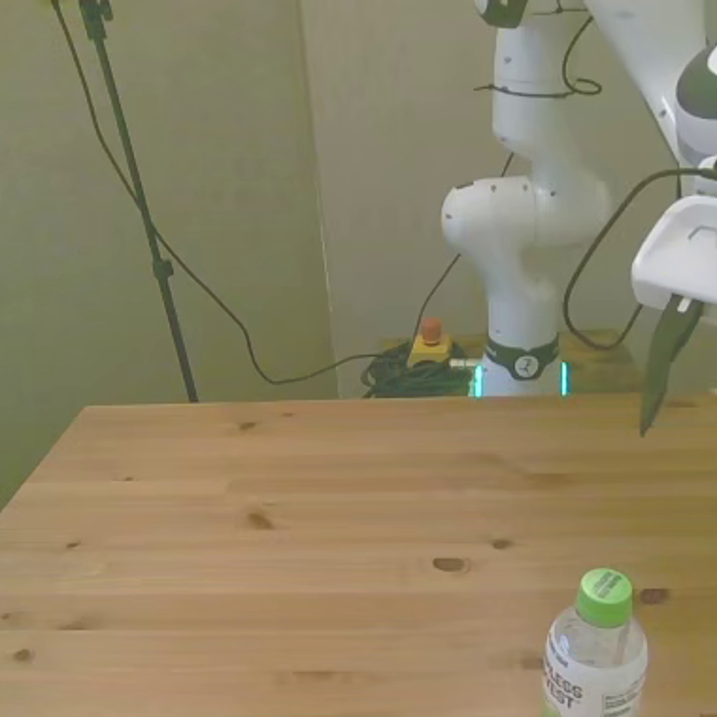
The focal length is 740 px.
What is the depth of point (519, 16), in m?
0.822
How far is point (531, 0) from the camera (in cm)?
80.3
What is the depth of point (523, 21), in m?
0.833
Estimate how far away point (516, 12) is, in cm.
81.2
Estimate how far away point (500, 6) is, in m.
0.806
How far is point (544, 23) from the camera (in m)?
0.842
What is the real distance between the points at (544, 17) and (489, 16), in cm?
6.2
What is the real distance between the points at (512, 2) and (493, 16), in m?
0.028
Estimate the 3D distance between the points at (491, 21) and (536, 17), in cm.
5.1
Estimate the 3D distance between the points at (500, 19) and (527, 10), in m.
0.031
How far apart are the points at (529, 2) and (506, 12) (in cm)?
2.6
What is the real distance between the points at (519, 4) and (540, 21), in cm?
4.4
